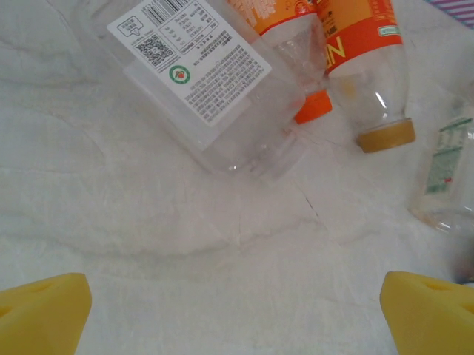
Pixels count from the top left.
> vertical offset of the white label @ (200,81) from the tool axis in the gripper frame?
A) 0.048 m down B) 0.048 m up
B
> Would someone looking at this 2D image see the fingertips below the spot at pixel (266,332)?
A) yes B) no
B
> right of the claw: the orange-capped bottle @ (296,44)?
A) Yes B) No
A
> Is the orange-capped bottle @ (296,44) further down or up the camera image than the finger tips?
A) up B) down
A
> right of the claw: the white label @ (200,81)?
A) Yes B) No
B
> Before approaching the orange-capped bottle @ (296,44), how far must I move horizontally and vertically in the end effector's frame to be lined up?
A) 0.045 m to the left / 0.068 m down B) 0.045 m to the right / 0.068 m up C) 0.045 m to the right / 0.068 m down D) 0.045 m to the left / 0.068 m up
B
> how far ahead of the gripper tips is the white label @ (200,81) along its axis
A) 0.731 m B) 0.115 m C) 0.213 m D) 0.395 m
B
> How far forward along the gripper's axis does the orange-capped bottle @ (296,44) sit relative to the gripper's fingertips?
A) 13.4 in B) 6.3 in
B
